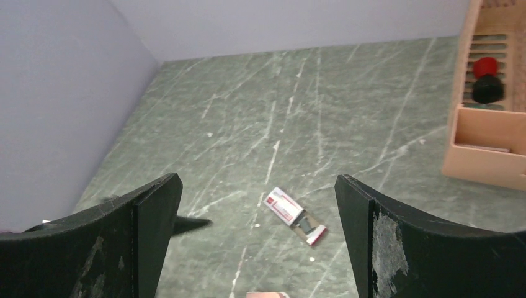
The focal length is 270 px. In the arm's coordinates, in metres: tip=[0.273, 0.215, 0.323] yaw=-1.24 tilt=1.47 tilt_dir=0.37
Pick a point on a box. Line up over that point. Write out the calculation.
Box: pixel (294, 215)
Spot straight below the gripper: (339, 274)
Gap right in the picture ≈ -0.058 m
Gap up in the picture ≈ 0.091 m
Picture right, in the arm's axes = (cos(yaw), sin(yaw)) = (cos(-1.24), sin(-1.24)) = (0.325, -0.946)
Picture up, in the arm's axes = (-sin(yaw), cos(yaw)) = (0.946, 0.325)
Move = gap right × picture right + gap up × picture up = -0.058 × (0.325, -0.946) + 0.091 × (0.946, 0.325) = (0.067, 0.084) m
Target = tip + move = (0.273, 0.215) + (0.067, 0.084) = (0.340, 0.299) m
Distance to move = √(0.067² + 0.084²) = 0.107 m
Already lined up (within 0.02 m)? 0.107 ≥ 0.02, so no
